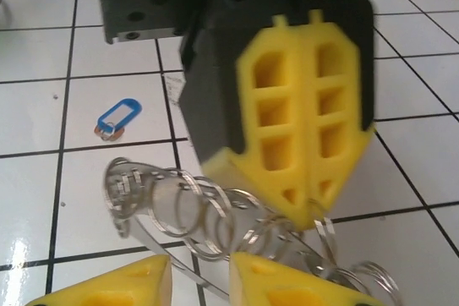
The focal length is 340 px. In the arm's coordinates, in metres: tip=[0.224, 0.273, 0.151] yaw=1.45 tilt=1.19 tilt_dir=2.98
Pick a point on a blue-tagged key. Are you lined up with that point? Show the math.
Blue-tagged key: pixel (112, 122)
Going straight down, the gripper lands: below the picture
Gap right in the picture: about -0.069 m
Gap up in the picture: about 0.192 m
Picture right, in the arm's axes = (cos(yaw), sin(yaw)) = (cos(1.45), sin(1.45)) = (0.121, 0.993)
Picture up, in the arm's axes = (-sin(yaw), cos(yaw)) = (-0.993, 0.121)
Move = gap right * picture right + gap up * picture up = -0.069 * (0.121, 0.993) + 0.192 * (-0.993, 0.121) = (-0.199, -0.045) m
New position = tip + move = (0.224, 0.273) + (-0.199, -0.045) = (0.025, 0.228) m
Distance to move = sqrt((-0.199)^2 + (-0.045)^2) = 0.204 m
Lined up (within 0.02 m)? 0.204 >= 0.02, so no
